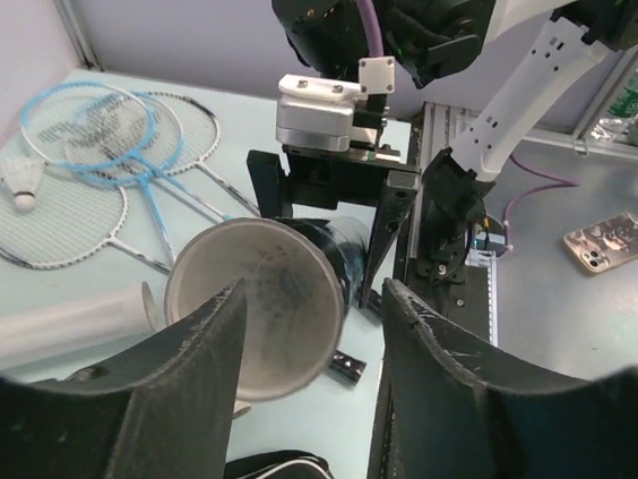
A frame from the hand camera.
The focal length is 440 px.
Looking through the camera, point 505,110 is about 0.525 m away.
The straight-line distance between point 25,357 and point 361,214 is 0.476 m.
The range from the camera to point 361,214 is 0.670 m.
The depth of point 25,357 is 0.526 m.
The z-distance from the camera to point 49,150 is 0.738 m.
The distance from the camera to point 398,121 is 0.915 m.
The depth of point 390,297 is 0.130 m.
